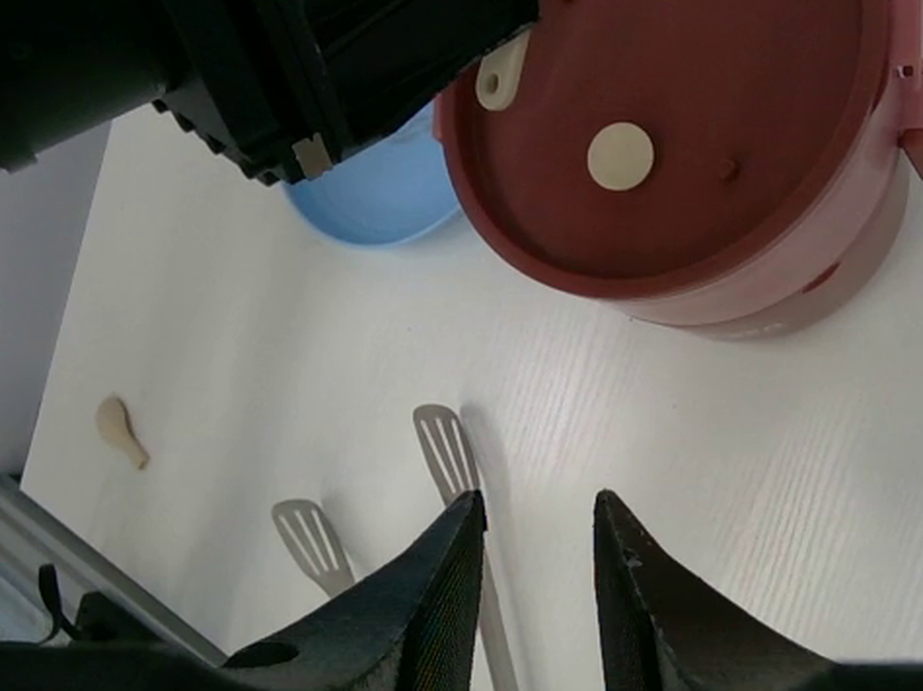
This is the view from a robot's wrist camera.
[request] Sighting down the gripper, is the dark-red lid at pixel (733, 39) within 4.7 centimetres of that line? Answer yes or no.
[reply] no
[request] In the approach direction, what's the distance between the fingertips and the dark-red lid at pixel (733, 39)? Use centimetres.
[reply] ~15.0 centimetres
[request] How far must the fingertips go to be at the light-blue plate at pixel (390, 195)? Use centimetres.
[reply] ~38.1 centimetres
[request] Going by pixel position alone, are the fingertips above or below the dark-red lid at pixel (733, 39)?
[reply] below
